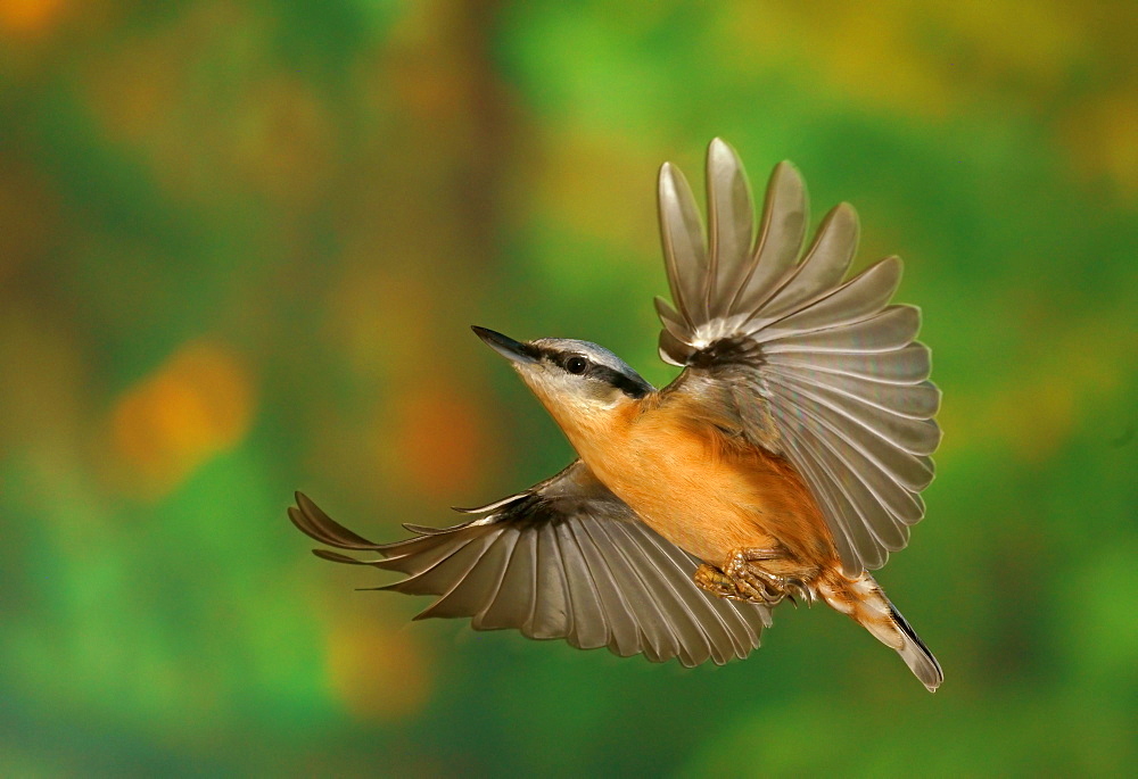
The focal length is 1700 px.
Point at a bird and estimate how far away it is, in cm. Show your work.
Location: (707, 452)
Opposite edges: (479, 629), (912, 306)
Size in pixels = sqrt((912 - 479)**2 + (629 - 306)**2) = 540 px
True size ~ 12.6 cm
Depth = focal length * true size / size in pixels = 1700 * 12.6 / 540 = 39.7 cm
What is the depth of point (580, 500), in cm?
46.3
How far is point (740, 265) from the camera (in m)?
0.35
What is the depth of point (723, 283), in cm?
35.7
